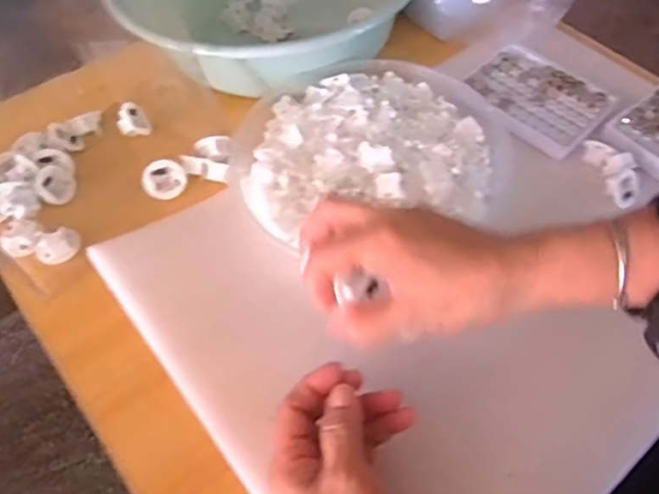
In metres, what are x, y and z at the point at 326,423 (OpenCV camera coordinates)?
(-0.001, 0.101, 0.342)

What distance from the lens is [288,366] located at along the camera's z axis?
41.8 centimetres

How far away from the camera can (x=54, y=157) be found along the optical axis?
554mm

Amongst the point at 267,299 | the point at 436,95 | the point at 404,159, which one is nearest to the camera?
the point at 267,299

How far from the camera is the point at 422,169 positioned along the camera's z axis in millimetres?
481

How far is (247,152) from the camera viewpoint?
0.534 metres

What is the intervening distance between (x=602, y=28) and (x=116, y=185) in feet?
6.286

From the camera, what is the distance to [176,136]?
57.3cm

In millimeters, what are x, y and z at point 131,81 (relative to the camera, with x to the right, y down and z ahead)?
(-193, -164, 615)

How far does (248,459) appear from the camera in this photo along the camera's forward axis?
388 mm

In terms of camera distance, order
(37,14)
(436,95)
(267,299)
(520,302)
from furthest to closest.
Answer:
1. (37,14)
2. (436,95)
3. (267,299)
4. (520,302)

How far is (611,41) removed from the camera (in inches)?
76.04

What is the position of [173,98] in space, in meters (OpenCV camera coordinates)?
(-0.145, -0.141, 0.581)

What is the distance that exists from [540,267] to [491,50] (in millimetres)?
360

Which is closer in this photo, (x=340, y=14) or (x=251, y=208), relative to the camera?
(x=251, y=208)

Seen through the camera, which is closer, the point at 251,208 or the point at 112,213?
the point at 251,208

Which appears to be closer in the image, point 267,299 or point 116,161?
point 267,299

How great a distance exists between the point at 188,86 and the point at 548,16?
0.376 meters

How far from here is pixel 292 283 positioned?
0.433 m

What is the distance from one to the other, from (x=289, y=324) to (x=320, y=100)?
0.224 metres

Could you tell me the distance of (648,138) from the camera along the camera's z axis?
0.487 meters

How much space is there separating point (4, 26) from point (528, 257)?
119.4cm

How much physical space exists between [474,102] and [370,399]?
29.4 centimetres
